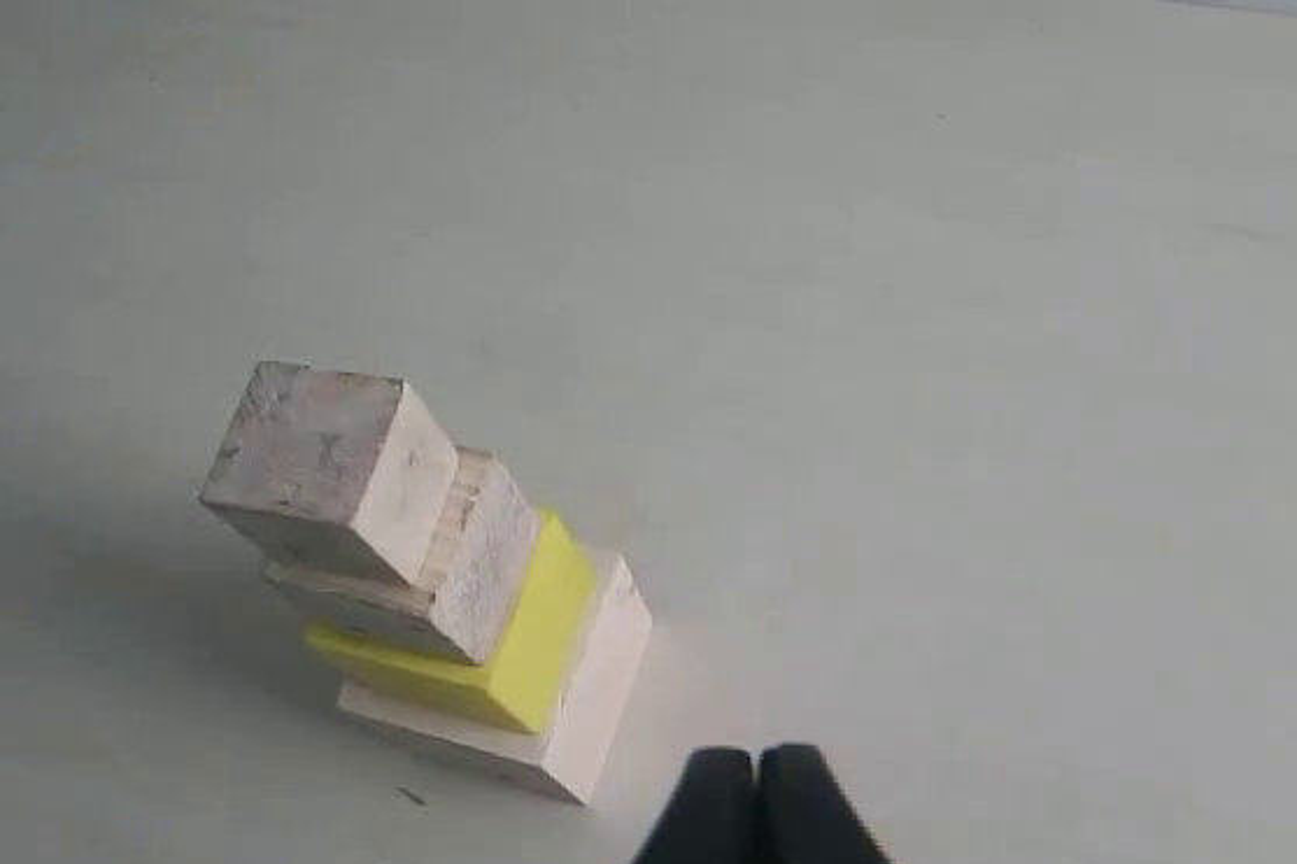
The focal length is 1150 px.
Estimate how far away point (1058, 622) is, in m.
0.47
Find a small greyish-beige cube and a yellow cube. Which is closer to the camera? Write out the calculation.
Small greyish-beige cube: at (334, 466), depth ≈ 27.1 cm
Yellow cube: at (508, 692), depth ≈ 35.7 cm
Compare the depths: 27.1 < 35.7
Closer: small greyish-beige cube
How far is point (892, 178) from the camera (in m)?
0.57
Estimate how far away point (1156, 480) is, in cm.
49.4
